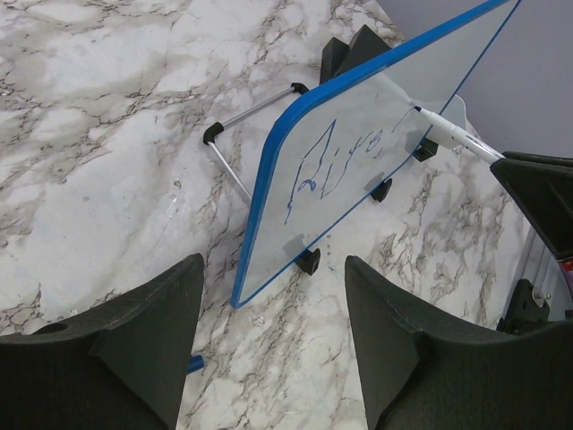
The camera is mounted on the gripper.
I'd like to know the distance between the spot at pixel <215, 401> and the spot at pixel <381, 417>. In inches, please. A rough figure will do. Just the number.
9

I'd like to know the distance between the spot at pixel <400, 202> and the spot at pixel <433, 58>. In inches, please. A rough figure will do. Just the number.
10

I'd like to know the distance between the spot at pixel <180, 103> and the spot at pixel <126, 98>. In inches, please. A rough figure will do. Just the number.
2

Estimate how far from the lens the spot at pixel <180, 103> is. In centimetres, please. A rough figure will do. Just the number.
34

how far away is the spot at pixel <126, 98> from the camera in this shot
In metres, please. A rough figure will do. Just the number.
0.32

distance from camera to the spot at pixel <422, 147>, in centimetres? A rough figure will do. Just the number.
43

